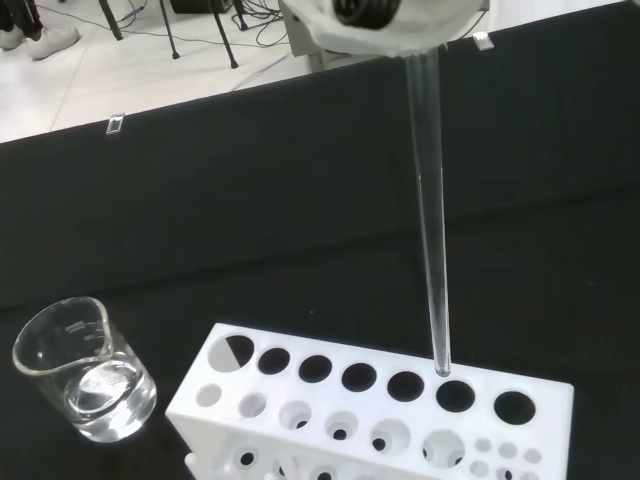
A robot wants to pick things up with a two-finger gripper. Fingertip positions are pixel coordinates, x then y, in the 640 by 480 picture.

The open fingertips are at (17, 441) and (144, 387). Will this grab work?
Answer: No

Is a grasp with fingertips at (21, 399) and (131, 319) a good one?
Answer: Yes

